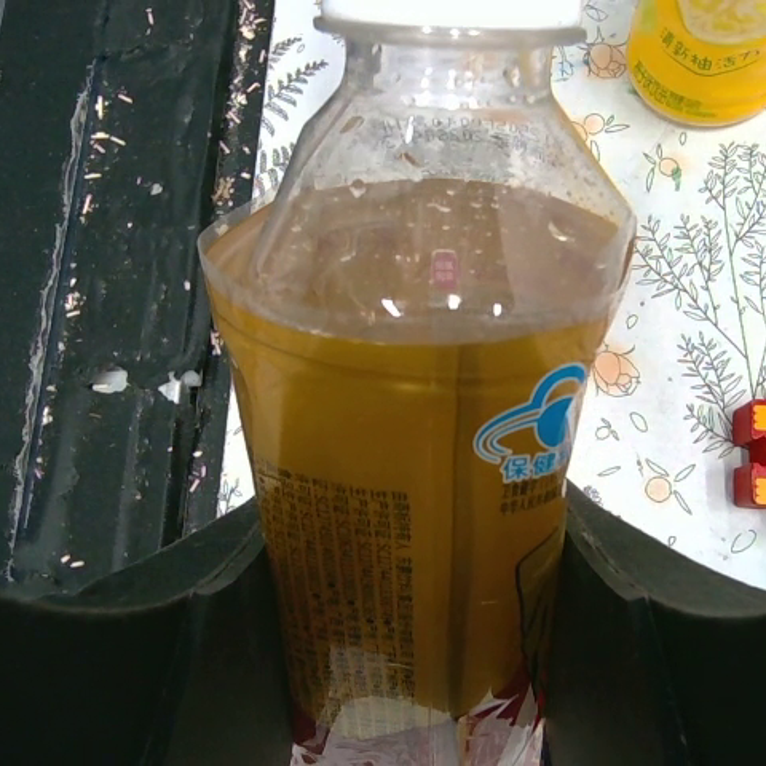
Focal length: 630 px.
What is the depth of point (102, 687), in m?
0.050
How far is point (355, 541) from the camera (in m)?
0.082
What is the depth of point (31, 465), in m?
0.260
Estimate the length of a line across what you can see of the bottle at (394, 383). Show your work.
Physical size ≈ 4.4 cm
Endpoints: (235, 383), (584, 383)
Size in the image = 584 - 235 = 349 px
